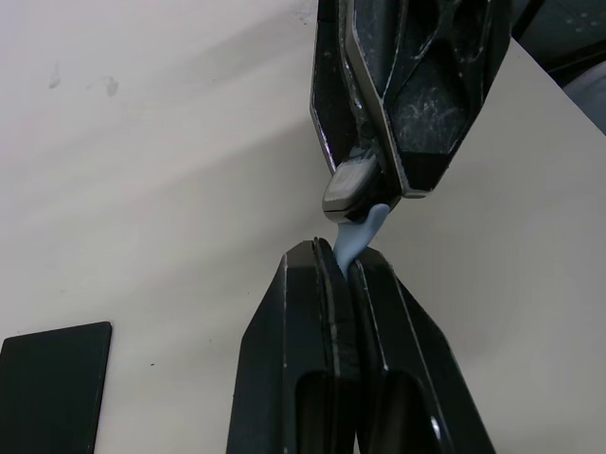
**Please report the distance between the lens and the blue strap at x=360, y=236. I need it in cm.**
The depth is 7.6 centimetres.

**Is the spot at x=251, y=234 or the spot at x=406, y=318 the nearer one?**
The nearer one is the spot at x=406, y=318.

**From where the camera stands, is the spot at x=201, y=82 or the spot at x=411, y=65 closer?**
The spot at x=411, y=65 is closer.

**Less than 9 centimetres between the lens and the spot at x=418, y=343?**
Yes.

**Which is farther away in this picture, the spot at x=364, y=354 or the spot at x=66, y=377?**
The farther one is the spot at x=66, y=377.

**Kindly provide the distance between the blue strap at x=360, y=236 and the spot at x=406, y=318. I need it in cm.**
I get 1.9 centimetres.

